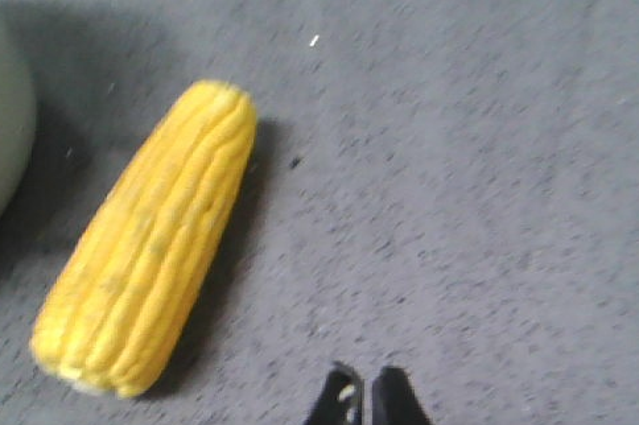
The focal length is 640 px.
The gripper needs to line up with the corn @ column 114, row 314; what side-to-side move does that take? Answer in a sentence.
Lining my fingers up with the corn takes a sideways move of 0.092 metres left.
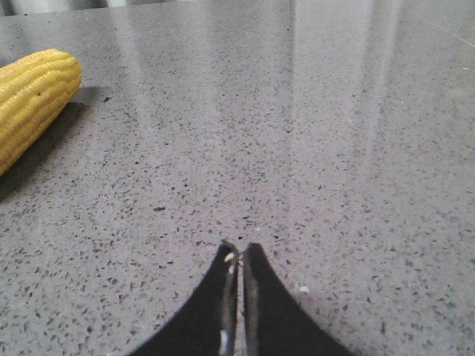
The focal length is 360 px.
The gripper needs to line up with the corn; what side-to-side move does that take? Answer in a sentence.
Lining my fingers up with the corn takes a sideways move of 0.137 metres left.
